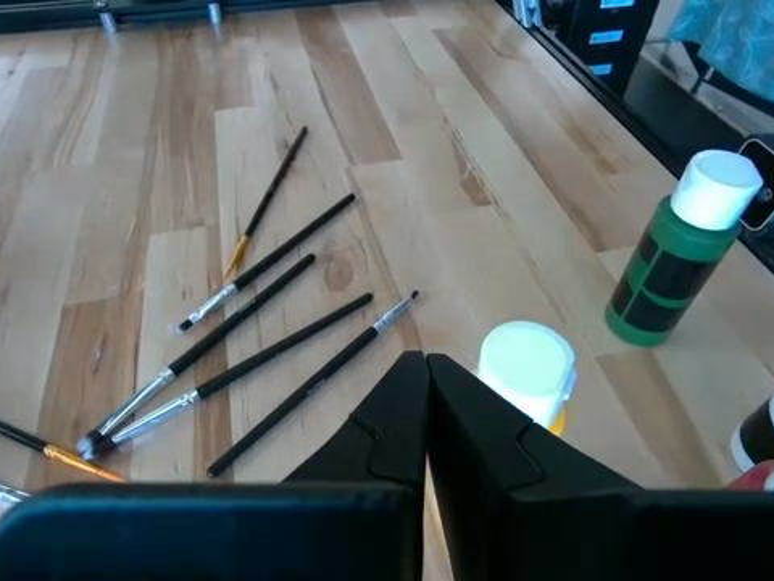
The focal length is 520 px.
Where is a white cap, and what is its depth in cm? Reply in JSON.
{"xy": [719, 184], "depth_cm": 20.1}
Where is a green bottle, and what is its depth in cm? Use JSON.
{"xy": [690, 233], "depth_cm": 21.7}
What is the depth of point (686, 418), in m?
0.24
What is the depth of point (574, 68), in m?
0.48
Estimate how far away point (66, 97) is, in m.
0.44
